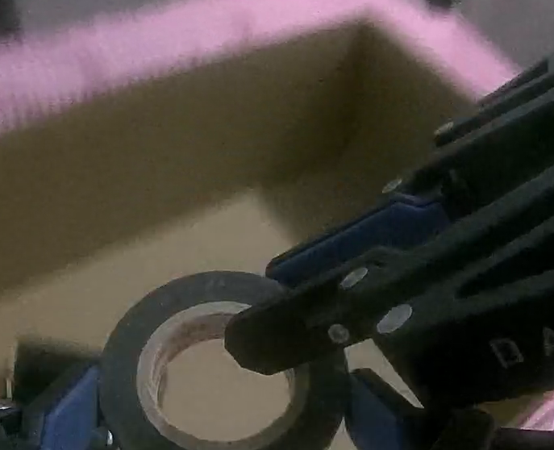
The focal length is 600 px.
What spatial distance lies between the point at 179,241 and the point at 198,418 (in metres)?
0.109

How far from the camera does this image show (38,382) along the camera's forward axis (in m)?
0.261

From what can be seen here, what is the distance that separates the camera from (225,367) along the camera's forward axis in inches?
11.82

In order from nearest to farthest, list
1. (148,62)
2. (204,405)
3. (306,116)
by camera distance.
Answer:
(204,405), (306,116), (148,62)

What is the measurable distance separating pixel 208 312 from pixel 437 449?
77 millimetres

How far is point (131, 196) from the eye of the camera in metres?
0.313

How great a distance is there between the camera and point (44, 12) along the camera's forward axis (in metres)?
1.343

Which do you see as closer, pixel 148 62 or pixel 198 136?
pixel 198 136

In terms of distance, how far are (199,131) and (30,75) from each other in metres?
0.179

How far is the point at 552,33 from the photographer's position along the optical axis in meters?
0.694

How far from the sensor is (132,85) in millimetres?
266

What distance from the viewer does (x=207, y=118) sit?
306 millimetres

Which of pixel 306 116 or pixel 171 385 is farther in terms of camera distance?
pixel 306 116

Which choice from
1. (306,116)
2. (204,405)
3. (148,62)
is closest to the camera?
(204,405)

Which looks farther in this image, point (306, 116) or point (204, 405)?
point (306, 116)

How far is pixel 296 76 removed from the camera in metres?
0.321

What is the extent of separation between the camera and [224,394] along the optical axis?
289 millimetres

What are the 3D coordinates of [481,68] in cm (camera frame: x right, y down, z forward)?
(17.9, -13.5, 49.2)

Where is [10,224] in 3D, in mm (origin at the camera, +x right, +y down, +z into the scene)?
(-130, -1, 276)

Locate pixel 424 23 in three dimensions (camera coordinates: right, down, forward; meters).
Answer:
(0.139, -0.186, 0.529)

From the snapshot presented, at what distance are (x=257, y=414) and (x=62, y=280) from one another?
0.132 meters

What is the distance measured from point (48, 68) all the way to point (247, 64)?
19.5 centimetres
